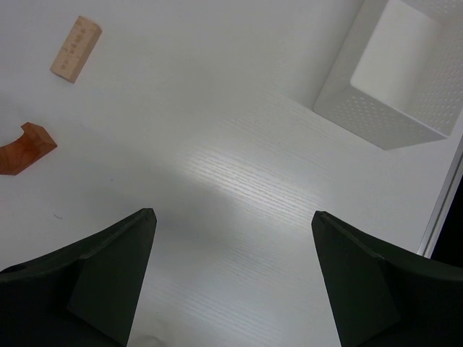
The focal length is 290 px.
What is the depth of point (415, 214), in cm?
38.5
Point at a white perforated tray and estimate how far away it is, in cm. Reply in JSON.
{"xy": [393, 90], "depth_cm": 38.6}
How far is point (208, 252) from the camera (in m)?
0.36
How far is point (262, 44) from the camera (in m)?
0.37
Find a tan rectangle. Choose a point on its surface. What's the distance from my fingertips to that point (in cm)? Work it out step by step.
Where the fingertips would meet: at (231, 218), depth ≈ 14.9 cm
Tan rectangle: at (82, 37), depth ≈ 33.3 cm
Forward = object depth − fingertip depth = 33.3 − 14.9 = 18.4 cm
Right of the fingertips ≈ -17.9 cm
Down from the fingertips ≈ -18.6 cm
Total distance = √(forward² + right² + down²) = √(18.4² + (-17.9)² + (-18.6)²) = 31.7 cm
